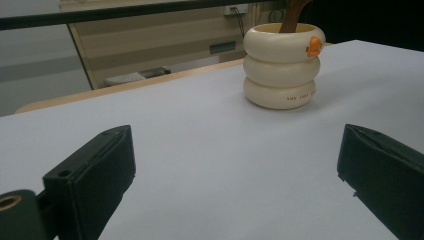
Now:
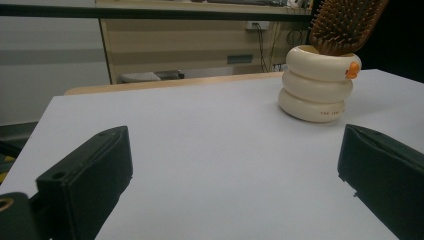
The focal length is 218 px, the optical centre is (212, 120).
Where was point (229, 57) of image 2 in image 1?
[212, 46]
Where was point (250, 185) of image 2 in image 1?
[202, 197]
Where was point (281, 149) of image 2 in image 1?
[243, 147]
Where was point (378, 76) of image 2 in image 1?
[358, 47]
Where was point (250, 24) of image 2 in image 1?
[228, 9]
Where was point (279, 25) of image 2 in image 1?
[258, 6]
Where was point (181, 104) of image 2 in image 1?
[139, 108]
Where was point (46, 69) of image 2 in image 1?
[21, 84]
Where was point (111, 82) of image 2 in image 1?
[92, 88]
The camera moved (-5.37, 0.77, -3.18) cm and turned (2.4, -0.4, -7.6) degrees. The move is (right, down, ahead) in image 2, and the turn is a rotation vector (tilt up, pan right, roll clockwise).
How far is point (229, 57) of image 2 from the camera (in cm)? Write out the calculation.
Match in image 1: (212, 46)
Lens distortion: small
With the camera's turn undone = (212, 46) rotated by (-2.4, 0.4, 7.6) degrees = (223, 57)
Disparity in x = 223 - 229 = -6 px, too small to triangulate
Depth ≈ 158.5 cm
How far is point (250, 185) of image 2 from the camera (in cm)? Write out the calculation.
Match in image 1: (202, 197)
Lens distortion: small
With the camera's turn undone = (202, 197) rotated by (-2.4, 0.4, 7.6) degrees = (193, 205)
Disparity in x = 193 - 250 = -57 px
Pixels from centre = 193 - 212 = -19 px
Depth = (focal length * move right - pixels from centre * move ahead) / disparity = (218 * (-5.37) - (-19) * (-3.18)) / (-57) = (-1170.66 - 60.42) / (-57) = -1231.08 / (-57) = 21.6 cm
